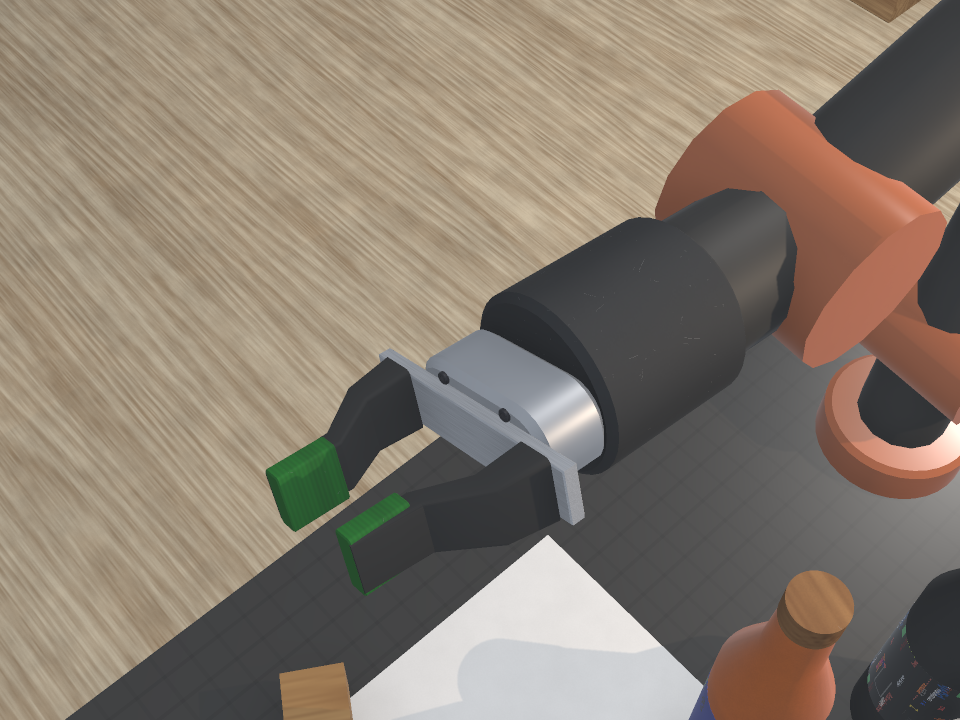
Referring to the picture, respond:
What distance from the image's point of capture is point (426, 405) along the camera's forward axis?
0.432m

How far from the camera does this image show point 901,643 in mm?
646

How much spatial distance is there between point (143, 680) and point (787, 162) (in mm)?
509

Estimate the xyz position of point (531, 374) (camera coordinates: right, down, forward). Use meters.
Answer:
(0.017, 0.005, 0.407)

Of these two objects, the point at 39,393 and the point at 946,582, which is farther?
the point at 39,393

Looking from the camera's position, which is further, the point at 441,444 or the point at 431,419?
the point at 441,444

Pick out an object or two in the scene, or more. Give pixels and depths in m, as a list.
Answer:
- bottle (781, 657): 0.547 m

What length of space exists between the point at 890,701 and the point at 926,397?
0.607ft

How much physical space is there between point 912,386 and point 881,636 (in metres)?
0.161

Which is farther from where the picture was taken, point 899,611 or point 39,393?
point 39,393

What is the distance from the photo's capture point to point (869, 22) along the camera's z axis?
7.056 feet

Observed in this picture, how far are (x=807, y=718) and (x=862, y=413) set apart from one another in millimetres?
290

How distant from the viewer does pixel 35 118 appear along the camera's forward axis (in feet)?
6.516

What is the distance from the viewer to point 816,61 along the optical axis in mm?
2088

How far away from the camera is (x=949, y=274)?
0.688m

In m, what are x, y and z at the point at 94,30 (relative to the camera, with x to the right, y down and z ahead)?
(-0.681, -0.582, 2.117)

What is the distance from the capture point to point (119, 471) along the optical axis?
62.84 inches

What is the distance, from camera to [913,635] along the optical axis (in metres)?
0.629
